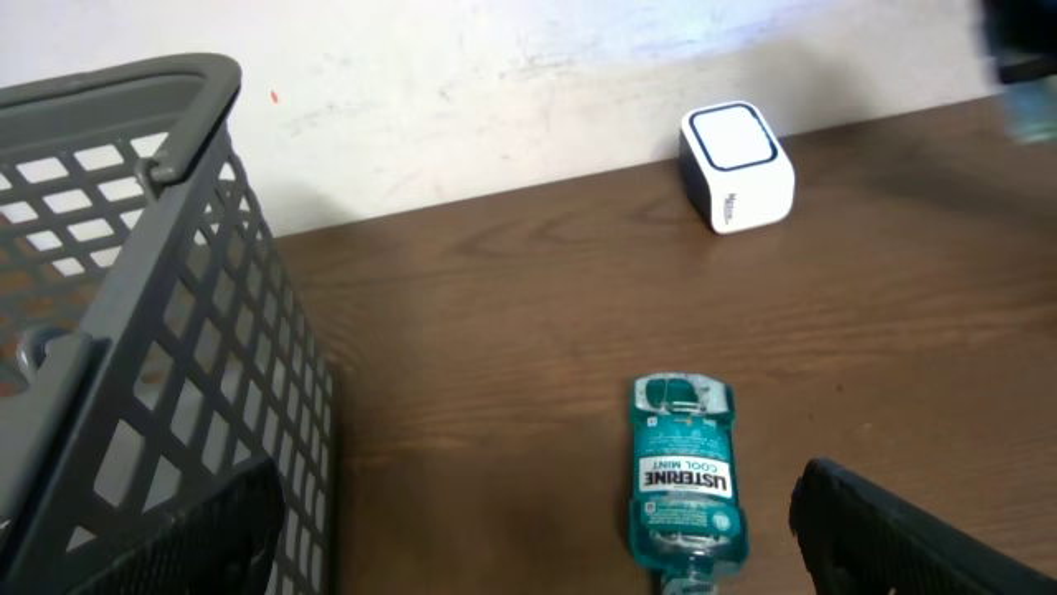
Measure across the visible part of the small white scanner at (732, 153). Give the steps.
True size: about 13.8 cm
Edges: (720, 104), (751, 227)
Apparent size = sqrt((751 - 720)^2 + (227 - 104)^2) = 127 px
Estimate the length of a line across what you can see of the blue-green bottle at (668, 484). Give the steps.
True size: about 6.5 cm
Edges: (633, 484), (735, 484)
Apparent size = 735 - 633 = 102 px
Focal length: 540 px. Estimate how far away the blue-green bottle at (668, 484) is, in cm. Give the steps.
Depth = focal length * true size / apparent size = 540 * 6.5 / 102 = 34.4 cm
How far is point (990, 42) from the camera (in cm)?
35.5
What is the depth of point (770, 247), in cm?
53.6
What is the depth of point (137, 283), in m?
0.187
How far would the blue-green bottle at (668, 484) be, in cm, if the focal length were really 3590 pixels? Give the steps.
Depth = focal length * true size / apparent size = 3590 * 6.5 / 102 = 228.8 cm
